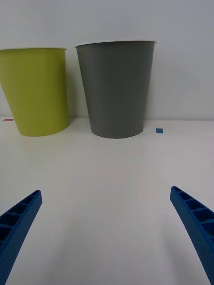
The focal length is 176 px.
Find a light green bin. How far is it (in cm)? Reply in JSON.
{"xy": [38, 88], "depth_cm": 45.0}
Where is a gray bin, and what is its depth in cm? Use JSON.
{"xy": [115, 88], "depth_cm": 40.3}
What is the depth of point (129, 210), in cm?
24.4
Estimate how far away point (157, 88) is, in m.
0.554
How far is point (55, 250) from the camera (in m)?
0.196
